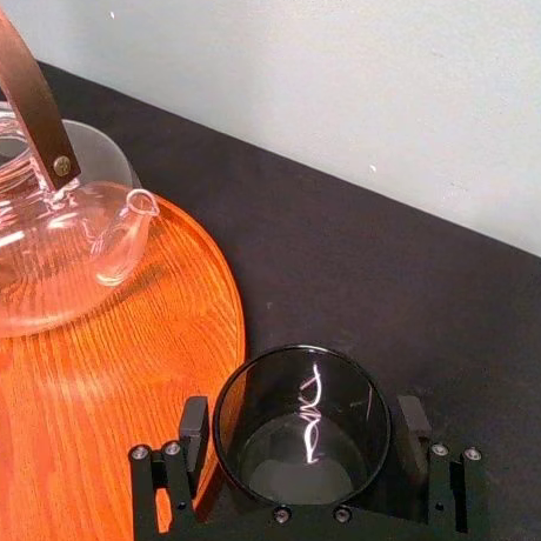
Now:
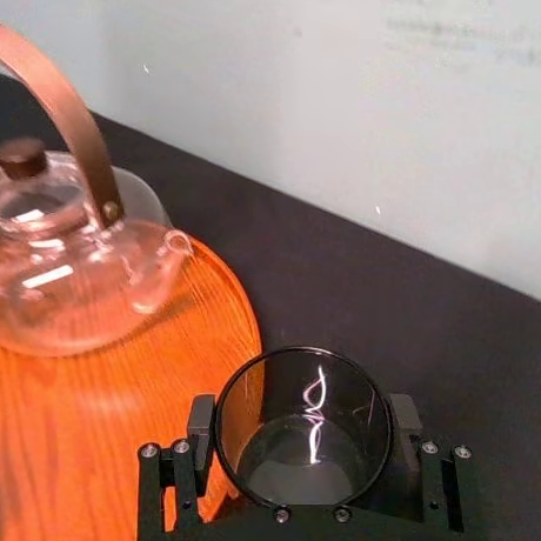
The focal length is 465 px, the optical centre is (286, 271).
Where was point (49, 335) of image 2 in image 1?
[3, 313]
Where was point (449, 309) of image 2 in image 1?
[451, 275]
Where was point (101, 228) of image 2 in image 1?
[51, 187]
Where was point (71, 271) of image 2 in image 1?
[20, 237]
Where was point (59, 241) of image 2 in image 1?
[4, 204]
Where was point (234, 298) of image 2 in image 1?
[214, 267]
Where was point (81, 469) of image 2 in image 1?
[40, 465]
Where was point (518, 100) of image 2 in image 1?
[534, 33]
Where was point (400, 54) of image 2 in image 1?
out of view
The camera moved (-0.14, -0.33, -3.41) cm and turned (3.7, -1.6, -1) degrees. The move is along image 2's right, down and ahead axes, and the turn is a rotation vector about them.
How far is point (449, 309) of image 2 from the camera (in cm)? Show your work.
In image 1: (451, 275)
Lens distortion: small
With the camera's turn undone = (451, 275) rotated by (-3.7, 1.6, 1) degrees = (466, 308)
Disparity in x = 466 - 449 = 17 px
Pixels from centre = 466 - 286 = 180 px
Depth = (focal length · move right - pixels from centre · move ahead) / disparity = (465 · (-0.14) - 180 · (-3.41)) / 17 = (-65.1 - (-613.8)) / 17 = 548.7 / 17 = 32.3 cm
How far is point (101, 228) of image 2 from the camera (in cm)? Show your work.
In image 1: (51, 187)
Lens distortion: small
With the camera's turn undone = (51, 187) rotated by (-3.7, 1.6, 1) degrees = (70, 215)
Disparity in x = 70 - 101 = -31 px
Pixels from centre = 70 - 286 = -216 px
Depth = (focal length · move right - pixels from centre · move ahead) / disparity = (465 · (-0.14) - (-216) · (-3.41)) / (-31) = (-65.1 - 736.56) / (-31) = -801.66 / (-31) = 25.9 cm
